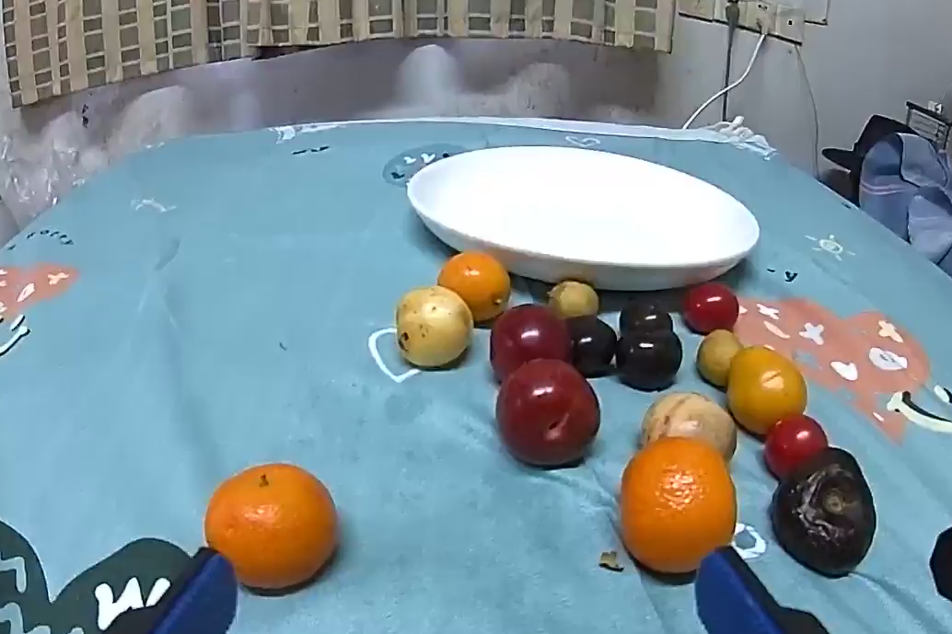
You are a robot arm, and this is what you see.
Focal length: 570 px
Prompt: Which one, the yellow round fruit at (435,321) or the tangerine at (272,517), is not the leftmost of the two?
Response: the yellow round fruit

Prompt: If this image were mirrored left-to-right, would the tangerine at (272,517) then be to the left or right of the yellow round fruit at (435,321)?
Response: right

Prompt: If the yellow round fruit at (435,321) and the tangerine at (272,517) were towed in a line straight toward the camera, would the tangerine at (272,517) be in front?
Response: yes

